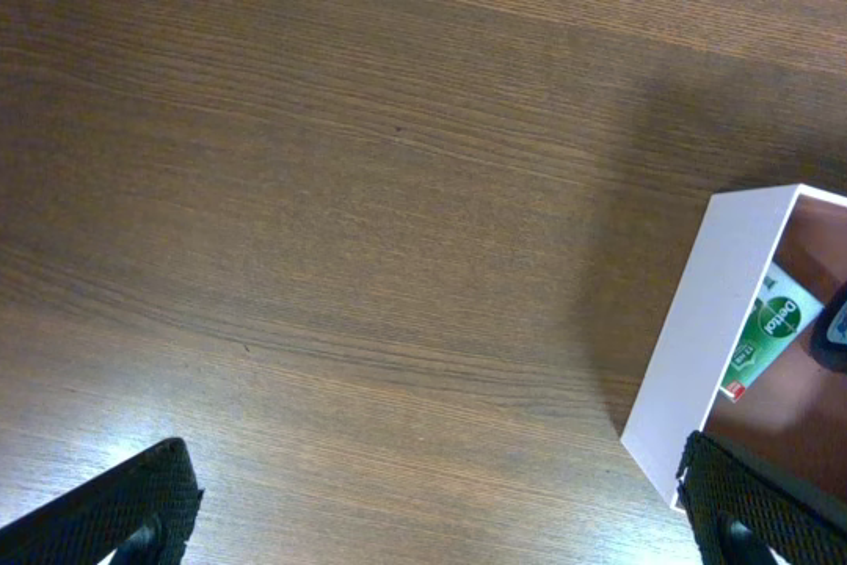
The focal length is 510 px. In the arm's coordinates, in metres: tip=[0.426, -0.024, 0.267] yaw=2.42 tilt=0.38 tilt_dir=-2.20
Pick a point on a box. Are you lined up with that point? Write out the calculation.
Box: pixel (805, 418)
Spot straight below the gripper: (459, 300)
Offset right in the picture ≈ 0.255 m
Offset up in the picture ≈ -0.082 m
Picture right, in the arm's axes = (cos(yaw), sin(yaw)) = (cos(2.42), sin(2.42)) = (-0.751, 0.661)
Picture up, in the arm's axes = (-sin(yaw), cos(yaw)) = (-0.661, -0.751)
Move = offset right × picture right + offset up × picture up = 0.255 × (-0.751, 0.661) + (-0.082) × (-0.661, -0.751) = (-0.137, 0.230) m
Goal = tip + move = (0.426, -0.024) + (-0.137, 0.230) = (0.289, 0.206) m
Length of the move = √((-0.137)² + 0.230²) = 0.268 m
Lined up (within 0.02 m)? 0.268 ≥ 0.02, so no
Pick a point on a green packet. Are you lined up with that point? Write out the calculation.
Green packet: pixel (786, 306)
Spot straight below the gripper: (459, 300)
Offset right in the picture ≈ 0.216 m
Offset up in the picture ≈ 0.003 m
Picture right, in the arm's axes = (cos(yaw), sin(yaw)) = (cos(2.42), sin(2.42)) = (-0.751, 0.661)
Picture up, in the arm's axes = (-sin(yaw), cos(yaw)) = (-0.661, -0.751)
Move = offset right × picture right + offset up × picture up = 0.216 × (-0.751, 0.661) + 0.003 × (-0.661, -0.751) = (-0.164, 0.141) m
Goal = tip + move = (0.426, -0.024) + (-0.164, 0.141) = (0.262, 0.117) m
Length of the move = √((-0.164)² + 0.141²) = 0.216 m
Lined up (within 0.02 m)? 0.216 ≥ 0.02, so no
